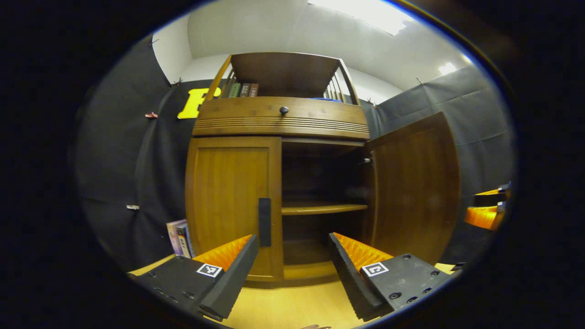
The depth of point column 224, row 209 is 34.9 centimeters.
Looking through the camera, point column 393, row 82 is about 181.6 centimeters away.
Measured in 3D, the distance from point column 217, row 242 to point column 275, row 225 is 18.7 centimeters.
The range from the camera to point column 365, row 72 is 176.7 centimeters.
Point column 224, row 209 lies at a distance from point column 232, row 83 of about 73.3 centimeters.
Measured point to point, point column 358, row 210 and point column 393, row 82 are 296.6 centimeters apart.
